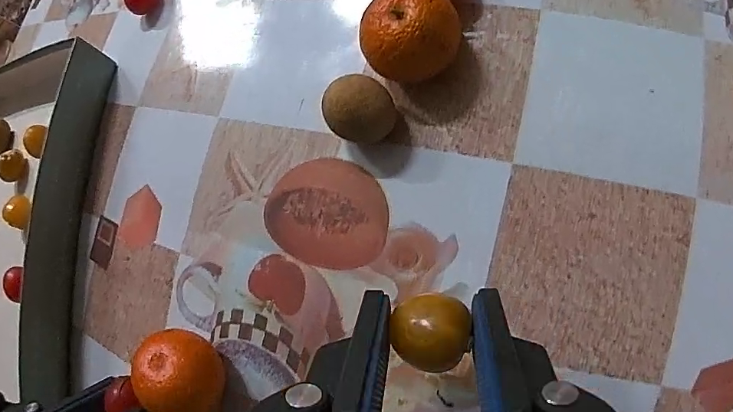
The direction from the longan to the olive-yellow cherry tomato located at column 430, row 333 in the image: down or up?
Down
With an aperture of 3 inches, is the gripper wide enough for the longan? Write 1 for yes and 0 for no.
1
